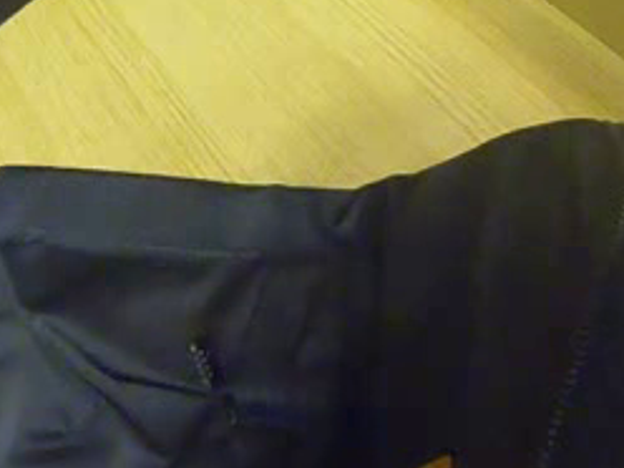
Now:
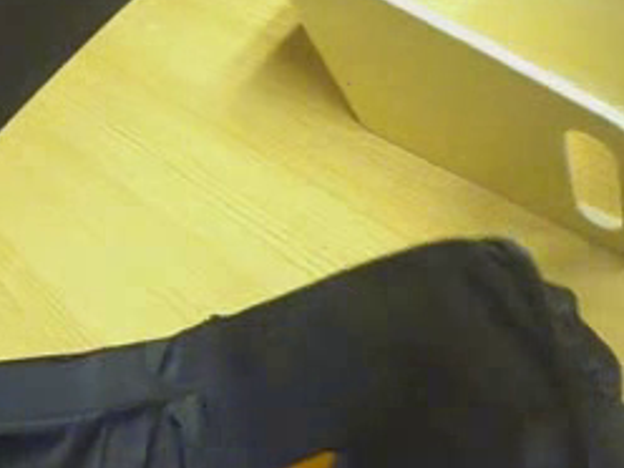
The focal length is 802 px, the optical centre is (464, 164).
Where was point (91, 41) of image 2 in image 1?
out of view
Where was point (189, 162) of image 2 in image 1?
out of view
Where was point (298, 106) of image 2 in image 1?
out of view
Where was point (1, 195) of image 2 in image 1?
out of view
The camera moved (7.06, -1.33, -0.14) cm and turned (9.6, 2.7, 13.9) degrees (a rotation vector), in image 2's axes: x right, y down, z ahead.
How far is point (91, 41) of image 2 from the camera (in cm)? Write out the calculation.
Match in image 1: out of view, so can't triangulate
Estimated depth ≈ 59.6 cm
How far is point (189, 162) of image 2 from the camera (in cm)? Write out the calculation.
Match in image 1: out of view, so can't triangulate
Estimated depth ≈ 50.7 cm
